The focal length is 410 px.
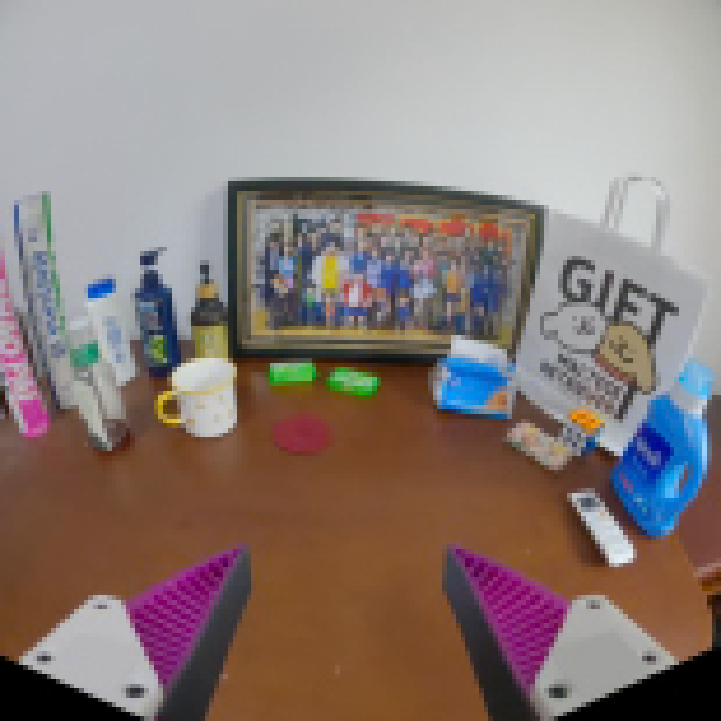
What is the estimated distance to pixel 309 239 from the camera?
28.45 inches

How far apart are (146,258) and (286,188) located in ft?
0.89

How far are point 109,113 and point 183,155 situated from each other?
0.720 ft

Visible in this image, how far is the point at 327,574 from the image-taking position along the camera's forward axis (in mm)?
388

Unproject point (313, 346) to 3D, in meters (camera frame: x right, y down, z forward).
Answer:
(-0.089, -0.028, 0.774)

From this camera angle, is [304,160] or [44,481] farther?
[304,160]

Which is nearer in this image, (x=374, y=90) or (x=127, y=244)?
(x=374, y=90)

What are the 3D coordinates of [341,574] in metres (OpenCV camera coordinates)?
(-0.019, 0.226, 0.389)

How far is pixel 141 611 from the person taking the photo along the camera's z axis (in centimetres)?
8.4

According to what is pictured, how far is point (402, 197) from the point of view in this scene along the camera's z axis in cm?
69.3

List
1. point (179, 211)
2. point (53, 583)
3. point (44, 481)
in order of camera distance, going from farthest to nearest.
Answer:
point (179, 211) > point (44, 481) > point (53, 583)

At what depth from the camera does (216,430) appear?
0.56 metres

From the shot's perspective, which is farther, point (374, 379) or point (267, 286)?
point (267, 286)

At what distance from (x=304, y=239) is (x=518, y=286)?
424 millimetres

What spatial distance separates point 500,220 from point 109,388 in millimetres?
727

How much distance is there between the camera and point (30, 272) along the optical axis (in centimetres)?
46.8

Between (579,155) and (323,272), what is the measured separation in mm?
613

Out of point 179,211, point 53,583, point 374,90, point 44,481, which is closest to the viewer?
point 53,583

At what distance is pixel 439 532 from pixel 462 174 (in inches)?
25.41

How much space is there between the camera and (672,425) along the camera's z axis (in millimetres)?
410

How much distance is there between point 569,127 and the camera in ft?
2.20

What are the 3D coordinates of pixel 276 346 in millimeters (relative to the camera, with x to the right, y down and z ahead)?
(-160, -29, 771)

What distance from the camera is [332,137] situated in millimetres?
682
